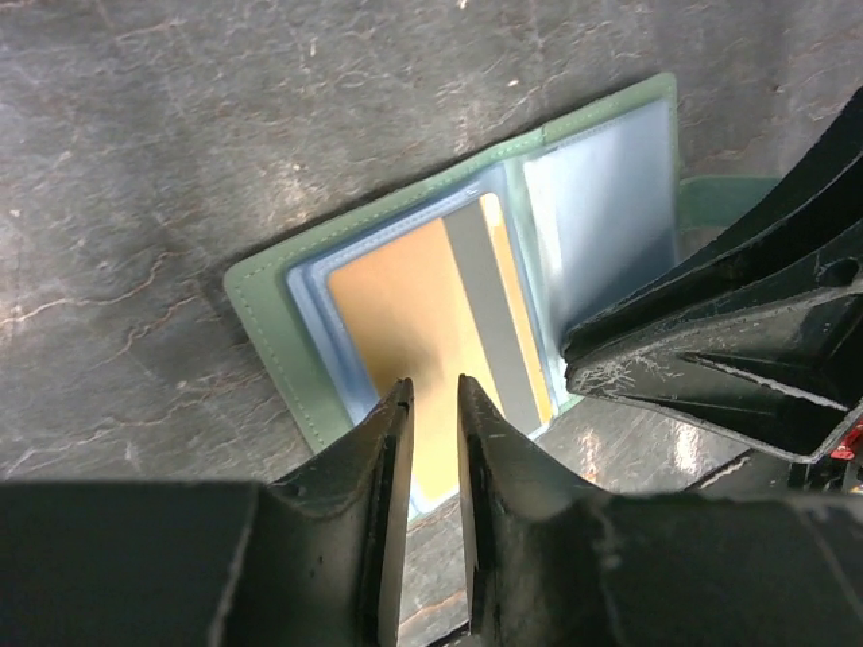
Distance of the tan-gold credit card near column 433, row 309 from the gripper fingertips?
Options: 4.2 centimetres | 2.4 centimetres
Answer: 2.4 centimetres
